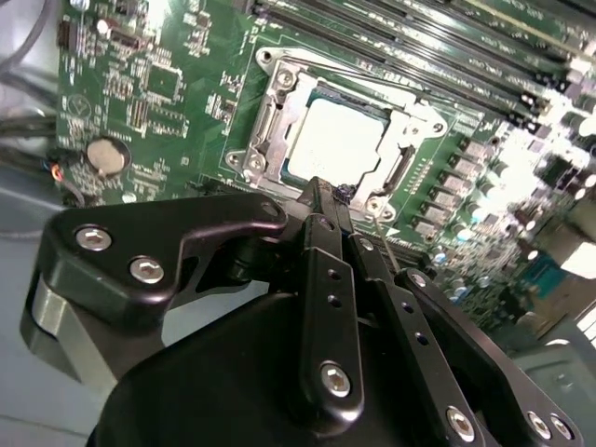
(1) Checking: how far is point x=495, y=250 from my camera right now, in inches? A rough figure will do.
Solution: 9 in or so.
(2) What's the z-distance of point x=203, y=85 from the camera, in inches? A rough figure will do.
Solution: Approximately 7 in.
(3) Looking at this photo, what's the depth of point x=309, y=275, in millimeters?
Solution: I'd say 89 mm.
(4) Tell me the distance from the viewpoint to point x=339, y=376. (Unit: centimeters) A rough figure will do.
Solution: 6 cm, roughly.
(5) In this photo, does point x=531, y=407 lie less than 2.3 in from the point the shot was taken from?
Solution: No
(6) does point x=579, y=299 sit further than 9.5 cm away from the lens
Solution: Yes
